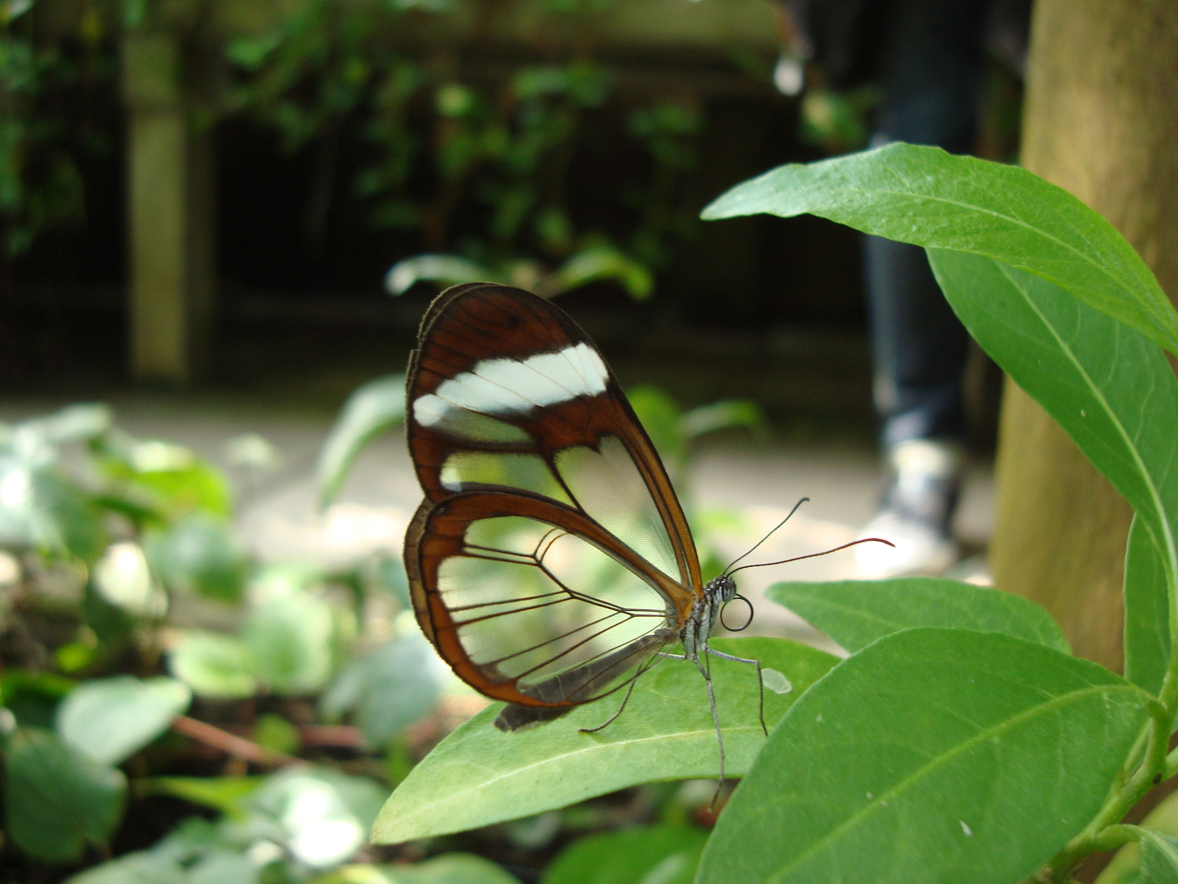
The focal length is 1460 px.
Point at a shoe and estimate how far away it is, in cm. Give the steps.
Pixel: (914, 513)
Edge pixels: (892, 576), (939, 442)
Size in pixels = √((939 − 892)² + (576 − 442)²) = 142 px
True size ≈ 15.0 cm
Distance = focal length × true size / size in pixels = 1460 × 15.0 / 142 = 154.2 cm
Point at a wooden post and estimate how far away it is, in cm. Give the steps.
Pixel: (167, 216)
Edge pixels: (156, 34), (177, 383)
Size in pixels = √((177 − 156)² + (383 − 34)²) = 350 px
True size ≈ 54.9 cm
Distance = focal length × true size / size in pixels = 1460 × 54.9 / 350 = 229.0 cm
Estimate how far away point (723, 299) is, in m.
3.196
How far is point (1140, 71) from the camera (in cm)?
63.5
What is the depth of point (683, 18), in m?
2.009
